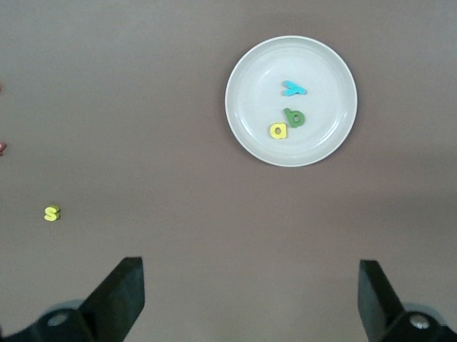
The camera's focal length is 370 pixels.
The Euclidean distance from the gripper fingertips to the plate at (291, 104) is 0.423 metres.
